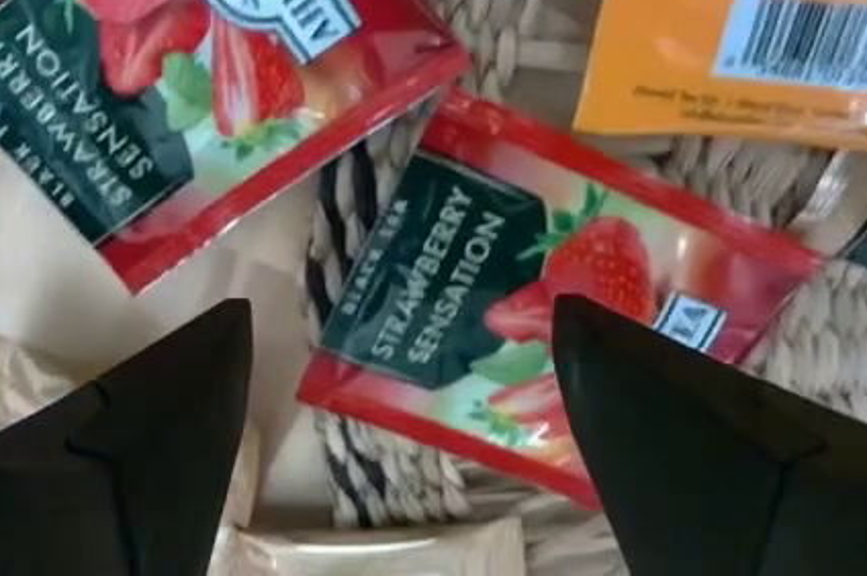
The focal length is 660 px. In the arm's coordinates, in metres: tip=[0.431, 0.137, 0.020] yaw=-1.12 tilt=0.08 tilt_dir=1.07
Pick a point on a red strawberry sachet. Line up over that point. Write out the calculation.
Red strawberry sachet: pixel (520, 221)
Going straight down, the gripper lands at: (404, 301)
Gap right in the picture ≈ 0.019 m
Gap up in the picture ≈ 0.015 m
Picture right, in the arm's axes = (cos(yaw), sin(yaw)) = (cos(-1.12), sin(-1.12)) = (0.436, -0.900)
Picture up, in the arm's axes = (-sin(yaw), cos(yaw)) = (0.900, 0.436)
Move = gap right × picture right + gap up × picture up = 0.019 × (0.436, -0.900) + 0.015 × (0.900, 0.436) = (0.022, -0.011) m
Target = tip + move = (0.431, 0.137) + (0.022, -0.011) = (0.453, 0.126) m
Distance to move = √(0.022² + (-0.011)²) = 0.025 m
Lined up before moving (within 0.02 m)? 0.025 ≥ 0.02, so no
